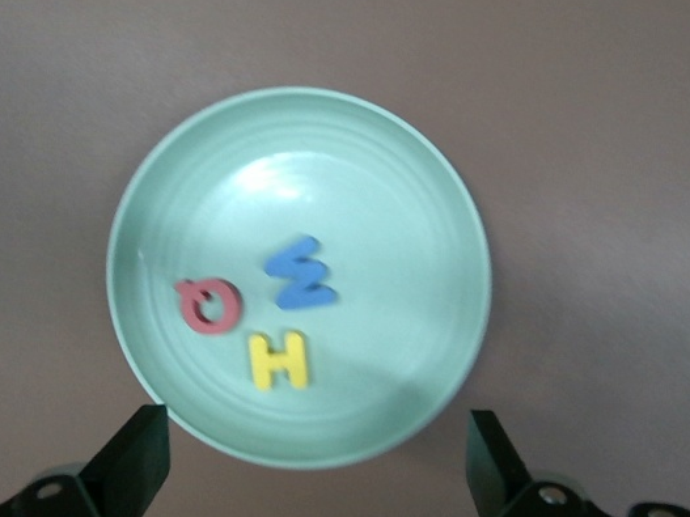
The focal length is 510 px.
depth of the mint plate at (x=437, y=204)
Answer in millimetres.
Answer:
268 mm.
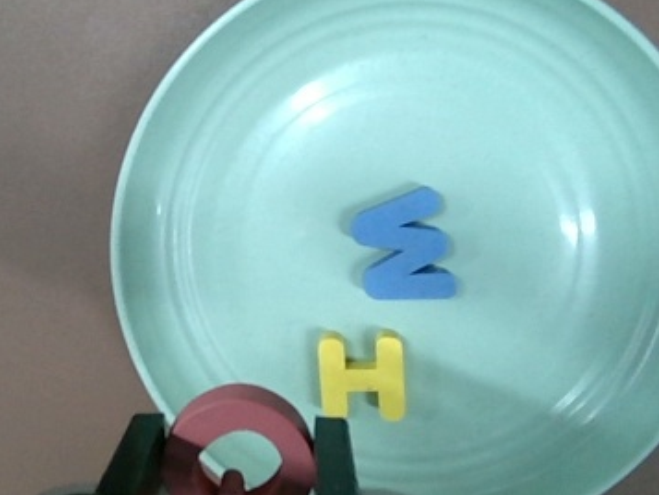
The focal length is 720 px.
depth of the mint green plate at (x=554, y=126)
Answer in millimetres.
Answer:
244 mm.
